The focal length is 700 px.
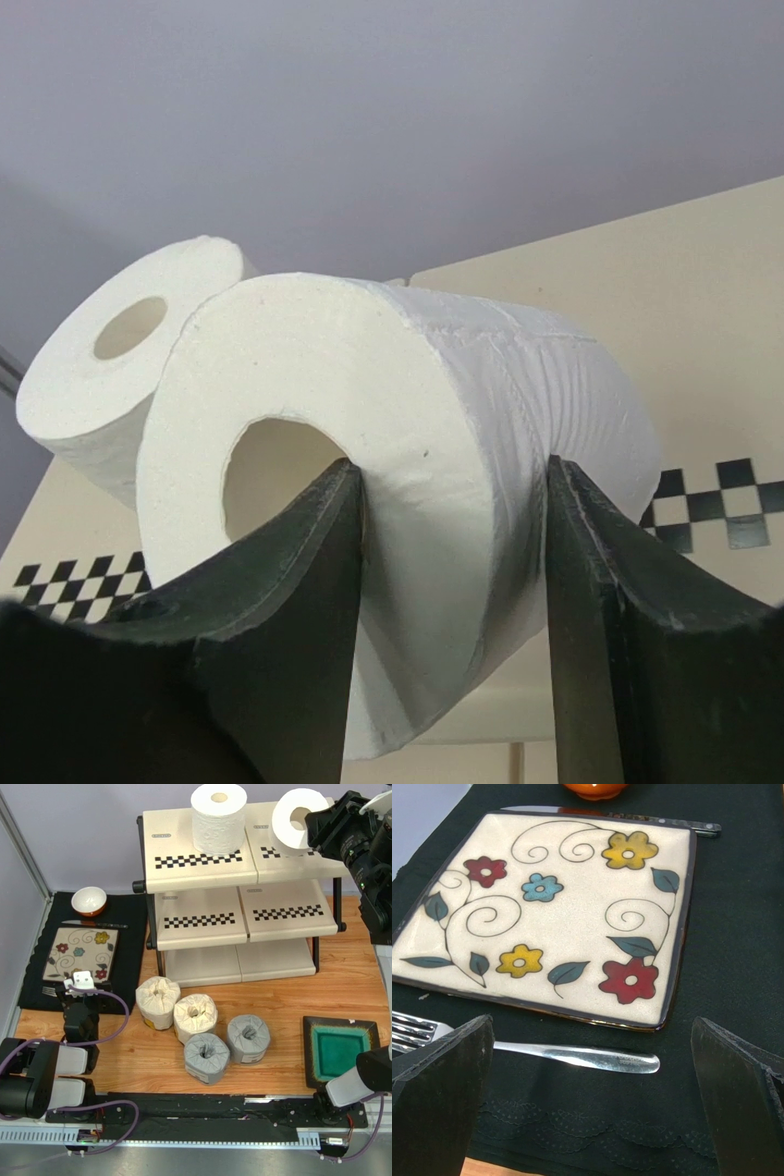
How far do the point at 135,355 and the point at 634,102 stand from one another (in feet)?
1.21

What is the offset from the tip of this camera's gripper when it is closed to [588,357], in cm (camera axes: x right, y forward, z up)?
(3.9, 3.1, 2.6)

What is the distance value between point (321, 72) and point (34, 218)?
1.132 feet

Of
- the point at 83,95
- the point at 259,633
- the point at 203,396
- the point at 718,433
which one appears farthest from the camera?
the point at 83,95

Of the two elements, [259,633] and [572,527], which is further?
[572,527]

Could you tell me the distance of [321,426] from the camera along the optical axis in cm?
14.3

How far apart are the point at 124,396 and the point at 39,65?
1.384 feet

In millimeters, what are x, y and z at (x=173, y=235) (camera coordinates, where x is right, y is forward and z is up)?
(-200, 661, 144)

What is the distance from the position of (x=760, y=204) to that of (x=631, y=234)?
0.204 feet

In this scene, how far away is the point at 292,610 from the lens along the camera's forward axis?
8.0 centimetres

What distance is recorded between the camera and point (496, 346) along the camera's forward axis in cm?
14.3

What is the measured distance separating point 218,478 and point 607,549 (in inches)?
3.81

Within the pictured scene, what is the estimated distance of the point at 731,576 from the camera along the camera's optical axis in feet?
0.73

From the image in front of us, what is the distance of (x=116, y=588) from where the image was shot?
351 millimetres

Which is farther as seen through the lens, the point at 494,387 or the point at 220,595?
the point at 494,387

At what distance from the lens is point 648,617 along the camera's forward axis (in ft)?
0.20

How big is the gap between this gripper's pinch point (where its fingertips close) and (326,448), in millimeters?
29

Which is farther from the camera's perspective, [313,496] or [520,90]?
[520,90]

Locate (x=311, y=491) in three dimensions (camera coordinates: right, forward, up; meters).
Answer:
(-0.013, 0.118, -0.017)

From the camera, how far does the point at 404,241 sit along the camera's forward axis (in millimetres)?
603

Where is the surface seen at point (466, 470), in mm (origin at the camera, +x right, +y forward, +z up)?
(14, 125, -14)

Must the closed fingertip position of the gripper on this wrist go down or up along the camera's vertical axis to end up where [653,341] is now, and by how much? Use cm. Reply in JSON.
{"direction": "up", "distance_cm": 3.9}

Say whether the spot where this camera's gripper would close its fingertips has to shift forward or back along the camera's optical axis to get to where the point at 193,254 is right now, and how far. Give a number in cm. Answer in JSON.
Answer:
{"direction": "forward", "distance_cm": 16.4}

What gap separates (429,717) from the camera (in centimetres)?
13.4

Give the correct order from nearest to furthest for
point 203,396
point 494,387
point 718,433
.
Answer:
point 494,387 < point 203,396 < point 718,433

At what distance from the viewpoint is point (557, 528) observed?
97 millimetres

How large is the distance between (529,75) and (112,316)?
0.32 m
